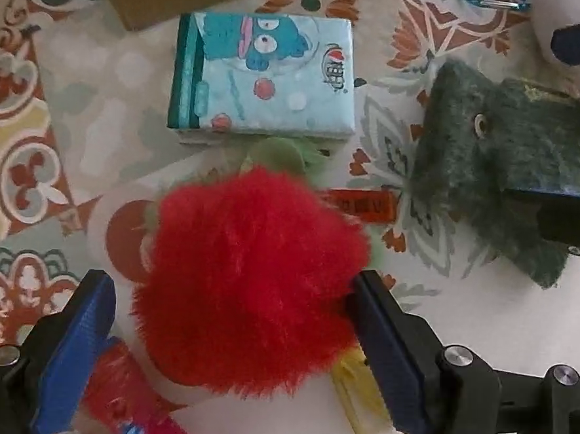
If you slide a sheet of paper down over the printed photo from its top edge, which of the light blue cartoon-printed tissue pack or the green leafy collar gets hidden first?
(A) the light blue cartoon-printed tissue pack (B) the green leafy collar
(A)
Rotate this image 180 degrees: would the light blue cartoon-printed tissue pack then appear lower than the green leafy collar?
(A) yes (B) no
(A)
